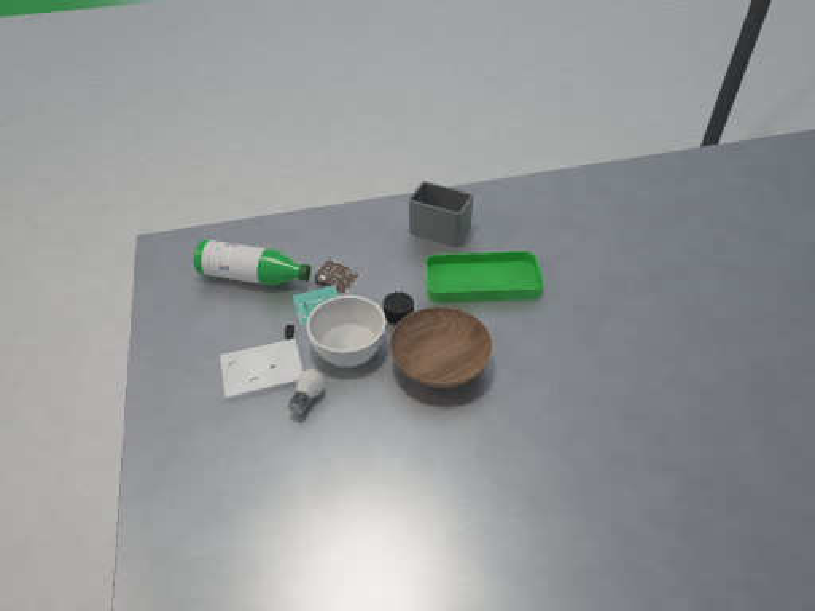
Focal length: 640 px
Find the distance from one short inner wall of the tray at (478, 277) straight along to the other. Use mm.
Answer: 202
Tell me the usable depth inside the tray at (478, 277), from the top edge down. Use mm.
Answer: 22
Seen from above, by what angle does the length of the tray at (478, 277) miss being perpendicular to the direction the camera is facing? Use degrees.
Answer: 3
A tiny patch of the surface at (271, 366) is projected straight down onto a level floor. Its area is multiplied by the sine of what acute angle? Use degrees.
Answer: 90
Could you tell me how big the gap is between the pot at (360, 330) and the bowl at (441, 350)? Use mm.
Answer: 12
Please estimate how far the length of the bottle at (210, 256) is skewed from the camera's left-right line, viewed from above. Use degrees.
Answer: 13
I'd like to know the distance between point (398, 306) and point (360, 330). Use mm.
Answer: 77
